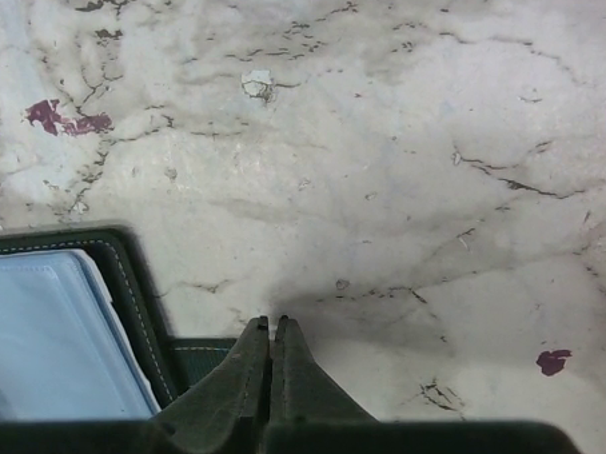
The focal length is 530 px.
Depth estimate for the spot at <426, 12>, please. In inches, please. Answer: 4.4
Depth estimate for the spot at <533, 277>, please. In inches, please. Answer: 5.1
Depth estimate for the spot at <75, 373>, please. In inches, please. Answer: 6.8
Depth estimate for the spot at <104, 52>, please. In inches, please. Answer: 5.1
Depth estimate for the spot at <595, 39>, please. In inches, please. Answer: 4.2
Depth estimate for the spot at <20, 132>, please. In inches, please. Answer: 5.8
